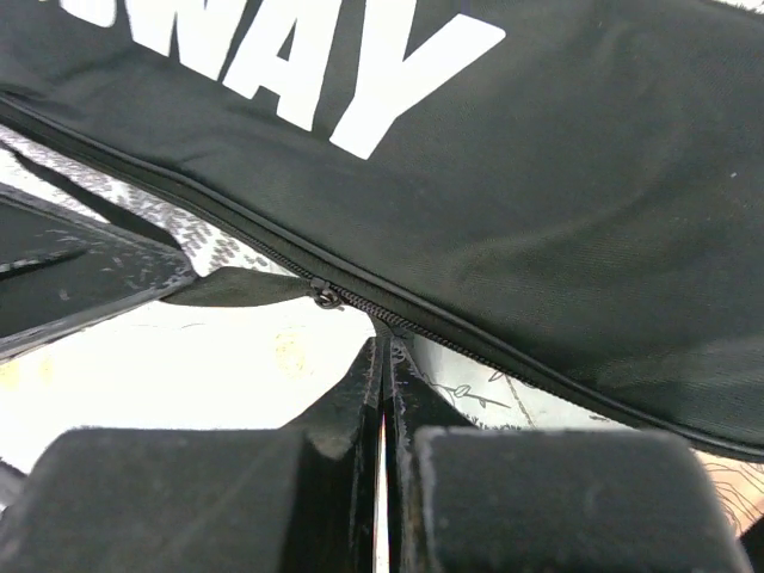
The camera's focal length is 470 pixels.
From the hand's current position, the bag seen at (521,179) is to the right.
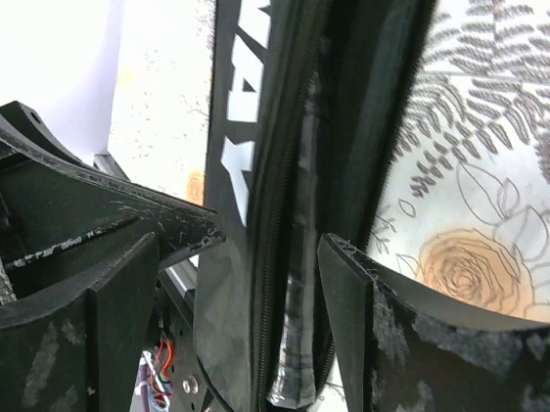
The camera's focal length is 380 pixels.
From the hand's current position, the bag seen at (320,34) is to the right.
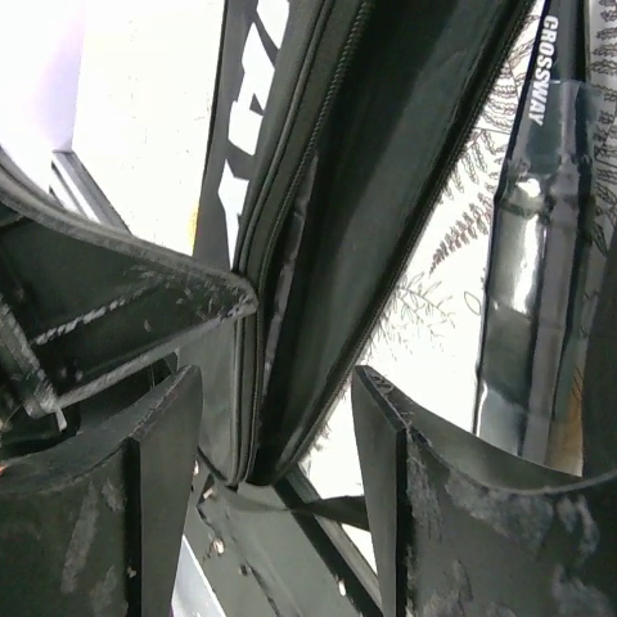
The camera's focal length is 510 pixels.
From the hand's current position, the zipper seen at (415,228) is to the right.
